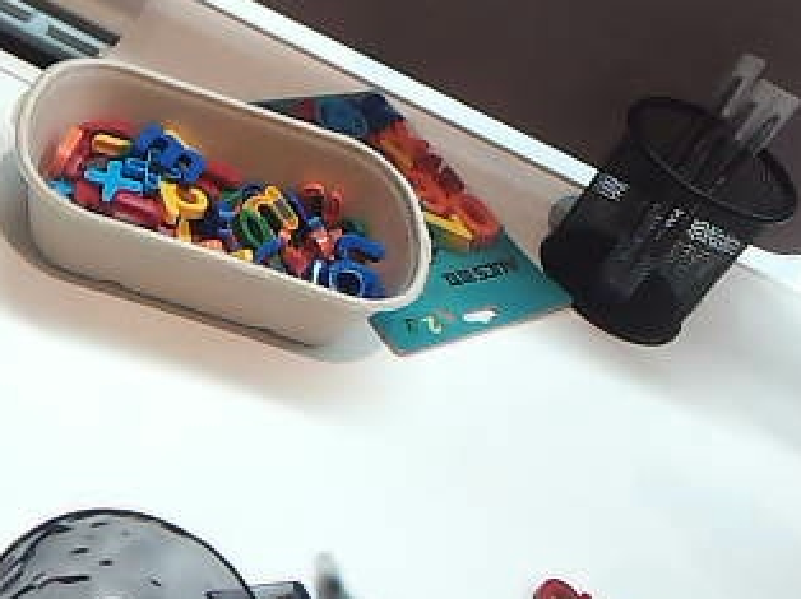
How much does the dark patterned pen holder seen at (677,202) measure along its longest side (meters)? 0.113 meters.
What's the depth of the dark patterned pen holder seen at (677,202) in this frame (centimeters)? 56.4 centimeters.
